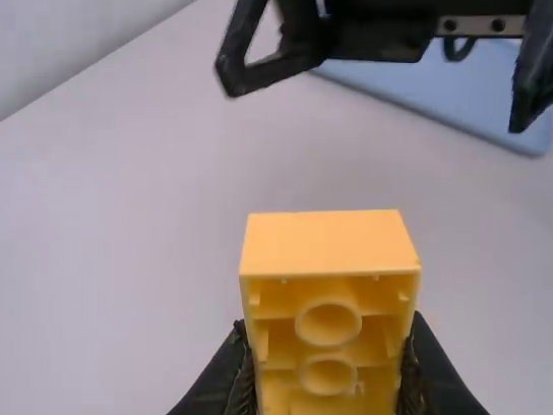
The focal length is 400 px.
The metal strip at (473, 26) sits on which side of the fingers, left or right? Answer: right
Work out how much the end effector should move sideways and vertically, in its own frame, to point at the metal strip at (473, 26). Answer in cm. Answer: right: 7.4, then up: 6.4
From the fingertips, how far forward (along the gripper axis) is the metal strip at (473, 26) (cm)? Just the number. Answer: 11.6
